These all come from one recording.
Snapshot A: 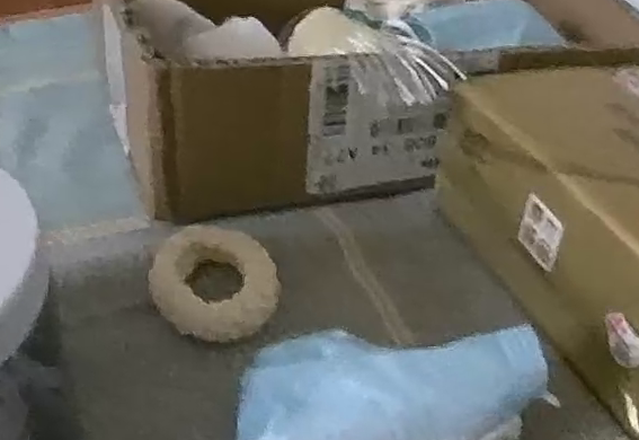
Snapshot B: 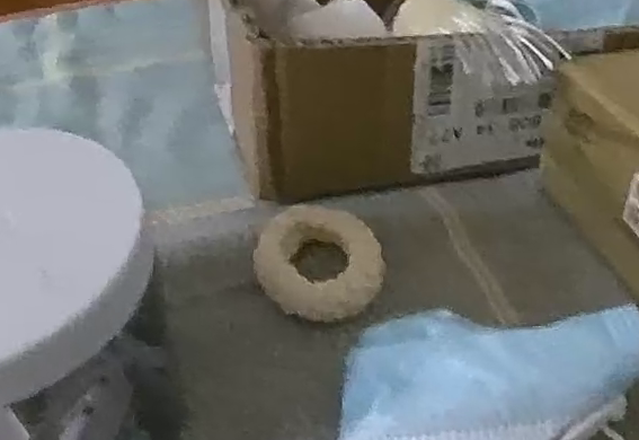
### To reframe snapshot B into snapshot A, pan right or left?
right

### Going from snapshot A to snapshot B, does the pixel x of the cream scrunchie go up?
yes

